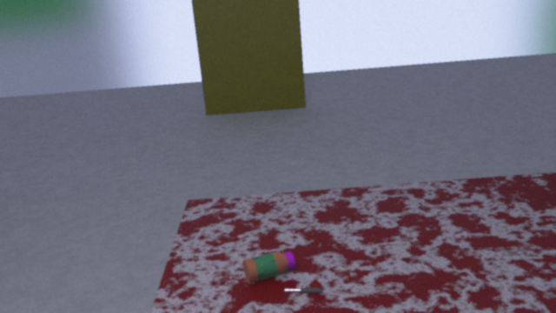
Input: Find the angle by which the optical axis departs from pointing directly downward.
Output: 70 degrees
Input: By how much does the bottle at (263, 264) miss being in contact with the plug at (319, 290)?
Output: 4.3 centimetres
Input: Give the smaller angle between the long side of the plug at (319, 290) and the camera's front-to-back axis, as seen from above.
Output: 80 degrees
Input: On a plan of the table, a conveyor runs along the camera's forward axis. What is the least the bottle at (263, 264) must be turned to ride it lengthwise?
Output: 72 degrees
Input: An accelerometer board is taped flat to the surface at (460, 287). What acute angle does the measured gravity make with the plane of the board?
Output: 90 degrees
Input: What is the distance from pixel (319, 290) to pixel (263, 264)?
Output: 11.2 centimetres
